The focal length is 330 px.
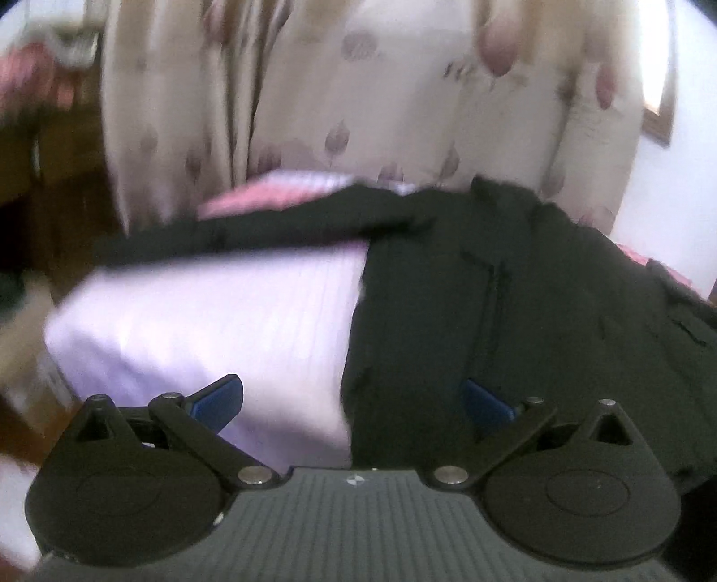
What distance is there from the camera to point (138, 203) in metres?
0.75

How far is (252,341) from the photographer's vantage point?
9.31 inches

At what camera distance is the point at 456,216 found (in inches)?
19.00

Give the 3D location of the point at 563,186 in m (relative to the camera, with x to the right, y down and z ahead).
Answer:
(0.484, -0.261, 0.628)

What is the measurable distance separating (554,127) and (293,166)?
0.61m

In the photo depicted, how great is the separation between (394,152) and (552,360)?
0.60 metres

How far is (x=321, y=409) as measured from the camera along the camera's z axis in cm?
19.6

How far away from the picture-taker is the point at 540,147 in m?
0.61

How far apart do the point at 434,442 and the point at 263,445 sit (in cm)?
11.8

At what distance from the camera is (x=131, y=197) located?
728mm

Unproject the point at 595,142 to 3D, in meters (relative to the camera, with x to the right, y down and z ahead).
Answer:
(0.543, -0.352, 0.540)

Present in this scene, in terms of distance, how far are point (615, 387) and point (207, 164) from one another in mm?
848

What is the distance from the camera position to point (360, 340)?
8.76 inches

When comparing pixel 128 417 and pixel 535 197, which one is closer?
pixel 128 417

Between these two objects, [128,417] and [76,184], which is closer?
[128,417]

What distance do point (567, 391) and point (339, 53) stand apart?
0.73 metres

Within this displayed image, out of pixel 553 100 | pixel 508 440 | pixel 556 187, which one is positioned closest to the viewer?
pixel 508 440

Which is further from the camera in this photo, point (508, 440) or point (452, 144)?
point (452, 144)

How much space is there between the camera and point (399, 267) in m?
0.33

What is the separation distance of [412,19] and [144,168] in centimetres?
76.2

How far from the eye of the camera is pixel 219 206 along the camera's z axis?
49.4cm

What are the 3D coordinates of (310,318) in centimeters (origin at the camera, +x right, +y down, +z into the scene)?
(-3.4, 1.5, 26.7)

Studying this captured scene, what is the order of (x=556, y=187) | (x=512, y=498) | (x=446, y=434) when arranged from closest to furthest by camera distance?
(x=512, y=498) < (x=446, y=434) < (x=556, y=187)
